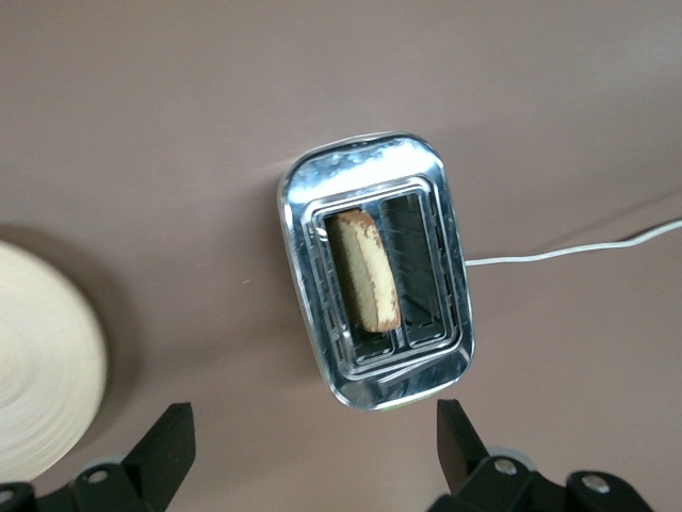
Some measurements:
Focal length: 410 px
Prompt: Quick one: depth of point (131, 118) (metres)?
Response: Roughly 0.483 metres from the viewpoint.

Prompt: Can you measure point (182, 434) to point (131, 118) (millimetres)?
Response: I get 449 millimetres.

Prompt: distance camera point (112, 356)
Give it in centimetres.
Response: Its depth is about 52.0 centimetres.

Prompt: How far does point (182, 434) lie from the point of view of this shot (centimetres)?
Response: The camera is 14.7 centimetres from point (182, 434).

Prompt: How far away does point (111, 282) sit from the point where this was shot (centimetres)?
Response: Looks like 50.6 centimetres.

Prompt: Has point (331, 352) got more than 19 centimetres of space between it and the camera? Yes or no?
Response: Yes.

